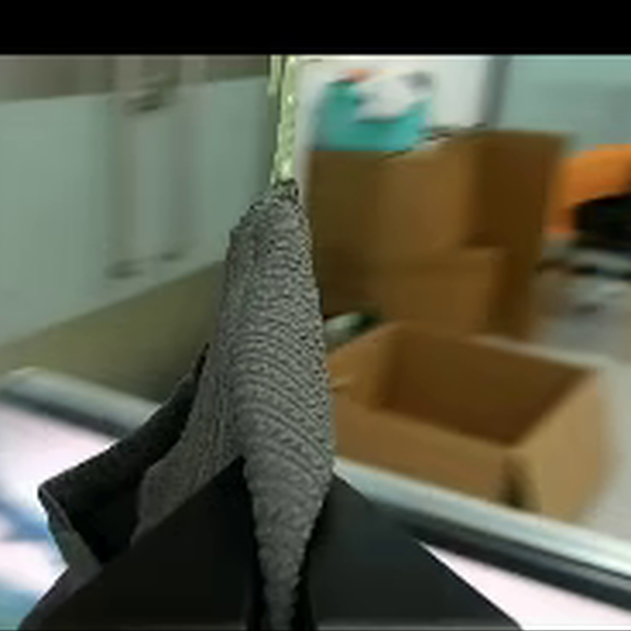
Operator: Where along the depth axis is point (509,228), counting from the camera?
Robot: 2.45 meters.
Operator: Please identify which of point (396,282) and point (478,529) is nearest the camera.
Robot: Point (478,529).
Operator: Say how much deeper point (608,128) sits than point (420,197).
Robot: 0.48 meters.
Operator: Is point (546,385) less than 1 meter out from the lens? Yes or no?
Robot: No.
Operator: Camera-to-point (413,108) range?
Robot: 2.47 meters.
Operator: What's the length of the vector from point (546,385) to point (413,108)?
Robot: 1.20 meters.
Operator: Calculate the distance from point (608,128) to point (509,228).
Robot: 0.64 meters.
